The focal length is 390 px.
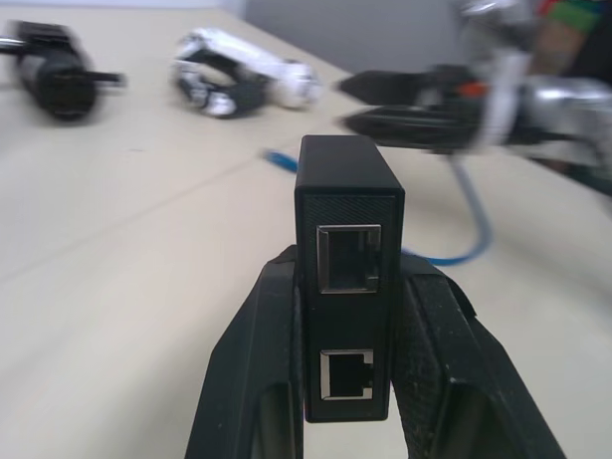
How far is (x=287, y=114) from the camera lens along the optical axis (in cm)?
45.8

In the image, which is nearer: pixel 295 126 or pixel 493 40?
pixel 493 40

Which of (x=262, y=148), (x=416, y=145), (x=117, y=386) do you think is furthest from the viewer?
(x=262, y=148)

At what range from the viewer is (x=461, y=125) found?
10.41 inches

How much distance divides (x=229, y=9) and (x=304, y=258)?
859mm

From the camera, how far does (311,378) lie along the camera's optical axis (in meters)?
0.082

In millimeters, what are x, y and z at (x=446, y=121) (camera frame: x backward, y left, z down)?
(-264, -95, -73)

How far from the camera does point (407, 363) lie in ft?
0.235

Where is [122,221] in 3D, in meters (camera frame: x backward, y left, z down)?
(-0.266, 0.124, -0.005)

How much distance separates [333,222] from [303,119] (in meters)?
0.406

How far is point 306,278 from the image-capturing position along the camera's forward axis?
7.7 centimetres

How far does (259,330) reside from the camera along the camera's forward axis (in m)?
0.064

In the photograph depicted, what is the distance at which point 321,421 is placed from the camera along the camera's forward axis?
0.087m

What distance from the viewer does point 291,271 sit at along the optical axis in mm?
82

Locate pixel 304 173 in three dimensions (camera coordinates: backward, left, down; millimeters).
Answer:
(-81, 0, -12)

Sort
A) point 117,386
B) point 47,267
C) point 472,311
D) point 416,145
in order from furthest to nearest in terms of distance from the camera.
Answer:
point 416,145
point 47,267
point 117,386
point 472,311

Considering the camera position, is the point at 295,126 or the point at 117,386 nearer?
the point at 117,386

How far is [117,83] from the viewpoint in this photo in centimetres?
39.0

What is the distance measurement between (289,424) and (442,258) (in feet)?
0.958

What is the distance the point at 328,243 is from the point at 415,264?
20 millimetres

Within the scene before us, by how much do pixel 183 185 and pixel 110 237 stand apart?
7.8cm

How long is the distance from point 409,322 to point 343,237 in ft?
0.065

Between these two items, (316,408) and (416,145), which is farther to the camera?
(416,145)
